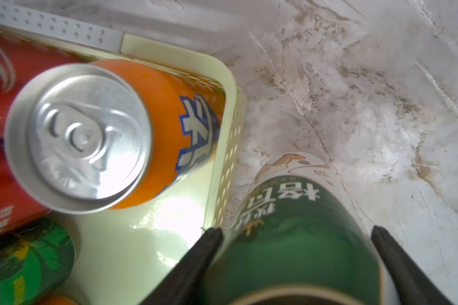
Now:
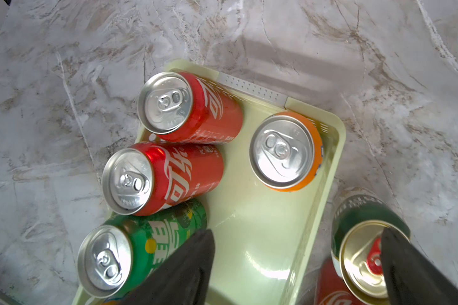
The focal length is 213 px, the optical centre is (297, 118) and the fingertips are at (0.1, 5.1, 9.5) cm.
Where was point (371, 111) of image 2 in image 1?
[294, 54]
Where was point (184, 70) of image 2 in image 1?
out of view
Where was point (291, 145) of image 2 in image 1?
[102, 122]
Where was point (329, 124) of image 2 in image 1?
[211, 76]
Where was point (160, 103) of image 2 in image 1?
out of view
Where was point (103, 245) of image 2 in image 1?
out of view
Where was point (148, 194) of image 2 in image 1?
out of view
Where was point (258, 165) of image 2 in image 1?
[45, 174]
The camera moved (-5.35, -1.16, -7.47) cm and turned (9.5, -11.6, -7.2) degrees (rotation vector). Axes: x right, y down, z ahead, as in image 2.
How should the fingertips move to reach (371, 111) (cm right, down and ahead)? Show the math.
Same point in image 1: (294, 54)
Lens distortion: small
Corrected for the turn = (294, 54) rotated by (-9.5, 11.6, 7.2) degrees = (343, 93)
Parallax in x = 343 - 371 = -28 px
Pixels from centre = 343 - 297 = 46 px
Depth = (focal length * move right - pixels from centre * move ahead) / parallax = (213 * (-5.35) - 46 * (-7.47)) / (-28) = (-1139.55 - (-343.62)) / (-28) = -795.93 / (-28) = 28.4 cm
Right of the camera = (x - centre x) * depth / focal length = (371 - 297) * 28.4 / 213 = 9.9 cm
Down from the camera = (y - centre y) * depth / focal length = (111 - 118) * 28.4 / 213 = -0.9 cm
From the fingertips = (right, down, depth) - fingertips = (9.9, -0.9, 28.4) - (0.1, 5.1, 9.5) = (9.8, -6.0, 18.9) cm
If I closed now, would that point be between the fingertips? no
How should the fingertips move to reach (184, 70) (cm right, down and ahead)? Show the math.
Same point in image 1: out of view, so can't triangulate
Depth ≈ 23.5 cm
Right of the camera ≈ -12.4 cm
Down from the camera ≈ -4.9 cm
From the fingertips = (right, down, depth) - fingertips = (-12.4, -4.9, 23.5) - (0.1, 5.1, 9.5) = (-12.5, -10.0, 14.0) cm
If I closed now, would that point be between the fingertips? no
